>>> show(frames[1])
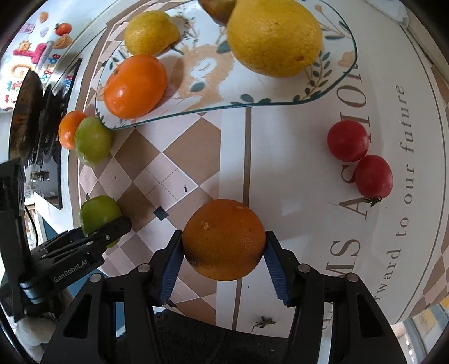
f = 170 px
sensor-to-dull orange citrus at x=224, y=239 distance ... 3 inches
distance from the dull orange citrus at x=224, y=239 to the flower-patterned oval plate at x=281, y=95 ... 4 inches
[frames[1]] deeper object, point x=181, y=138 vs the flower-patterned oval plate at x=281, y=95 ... point x=181, y=138
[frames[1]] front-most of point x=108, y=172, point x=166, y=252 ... point x=166, y=252
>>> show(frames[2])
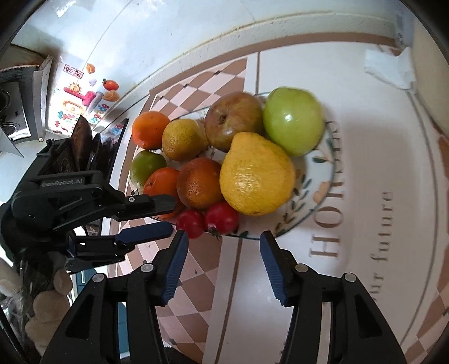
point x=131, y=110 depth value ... 19 inches
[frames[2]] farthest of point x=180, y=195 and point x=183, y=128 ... point x=183, y=128
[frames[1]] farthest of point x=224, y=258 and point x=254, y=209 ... point x=254, y=209
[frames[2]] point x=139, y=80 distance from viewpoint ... 15 inches
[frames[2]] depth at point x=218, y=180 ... 6 inches
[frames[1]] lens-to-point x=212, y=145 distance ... 5 inches
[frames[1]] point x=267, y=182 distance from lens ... 5 inches
